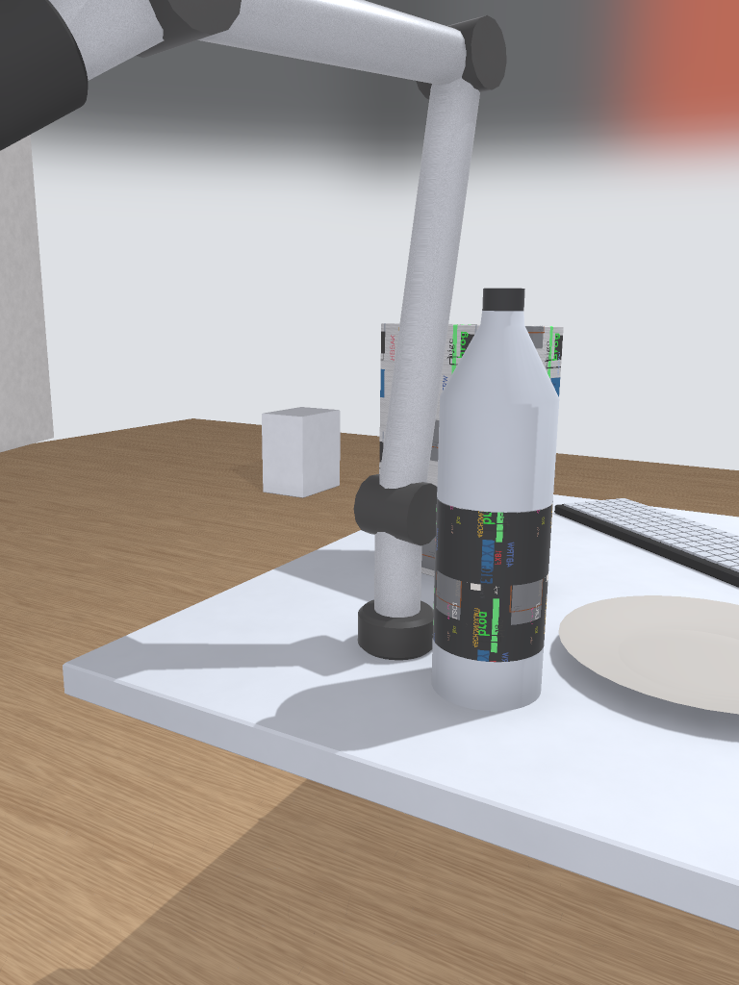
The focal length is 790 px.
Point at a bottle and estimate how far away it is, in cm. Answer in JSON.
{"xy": [494, 515], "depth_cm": 56.5}
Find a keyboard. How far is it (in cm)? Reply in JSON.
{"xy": [661, 535], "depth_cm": 102.6}
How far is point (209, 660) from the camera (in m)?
0.681
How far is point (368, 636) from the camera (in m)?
0.688
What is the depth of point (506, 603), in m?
0.580
